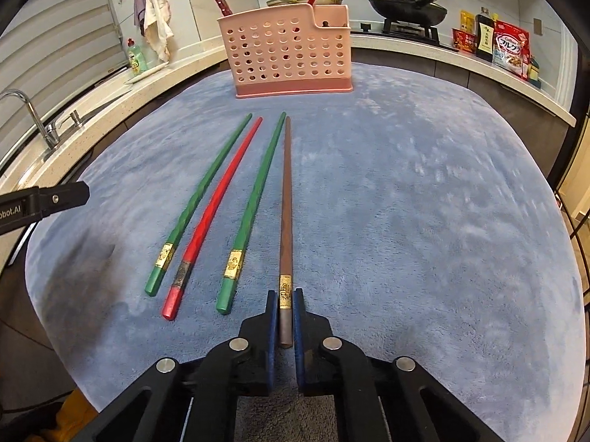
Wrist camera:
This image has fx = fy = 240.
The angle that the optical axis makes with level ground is 50°.
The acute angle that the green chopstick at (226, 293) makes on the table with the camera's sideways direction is 79°.
